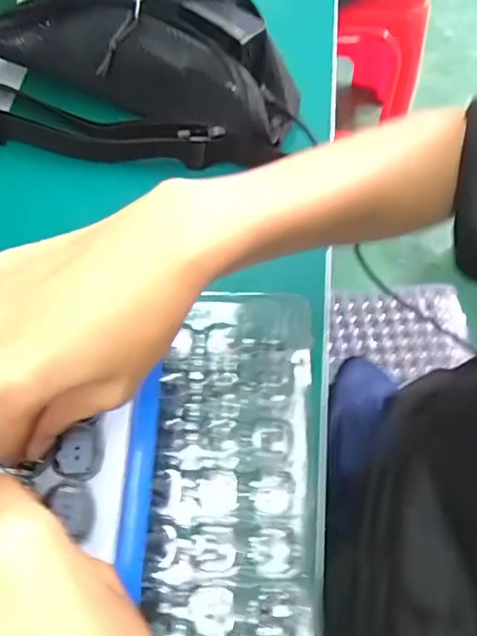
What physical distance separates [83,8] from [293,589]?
483 mm

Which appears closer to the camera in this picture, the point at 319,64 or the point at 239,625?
the point at 239,625

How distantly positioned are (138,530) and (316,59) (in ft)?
4.176

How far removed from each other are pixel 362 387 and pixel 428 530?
0.145 meters

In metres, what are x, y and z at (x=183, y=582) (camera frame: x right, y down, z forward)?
(-0.032, 0.152, 0.303)

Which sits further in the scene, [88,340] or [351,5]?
[351,5]

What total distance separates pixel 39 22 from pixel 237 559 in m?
0.460

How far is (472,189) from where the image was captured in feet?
0.942

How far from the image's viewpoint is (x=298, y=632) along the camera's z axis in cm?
29.0

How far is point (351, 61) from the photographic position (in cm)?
138.9

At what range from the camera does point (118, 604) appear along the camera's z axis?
7.34 inches

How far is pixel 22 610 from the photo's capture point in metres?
0.166

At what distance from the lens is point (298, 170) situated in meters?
0.273

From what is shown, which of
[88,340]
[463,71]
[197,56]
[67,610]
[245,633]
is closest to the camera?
[67,610]

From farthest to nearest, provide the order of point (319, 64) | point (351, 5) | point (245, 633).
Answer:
point (319, 64) > point (351, 5) > point (245, 633)

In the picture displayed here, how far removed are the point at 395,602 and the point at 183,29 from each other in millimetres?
464

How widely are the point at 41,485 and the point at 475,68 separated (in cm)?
169.2

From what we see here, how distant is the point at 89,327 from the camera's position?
0.680 ft

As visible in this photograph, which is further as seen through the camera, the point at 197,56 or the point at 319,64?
the point at 319,64

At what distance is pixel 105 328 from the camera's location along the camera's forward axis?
210 mm

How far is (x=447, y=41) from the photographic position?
1.530 meters

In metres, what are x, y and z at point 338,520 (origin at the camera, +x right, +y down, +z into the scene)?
(0.073, 0.148, 0.384)

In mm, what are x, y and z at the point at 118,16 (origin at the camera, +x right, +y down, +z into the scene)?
(-104, -260, 449)
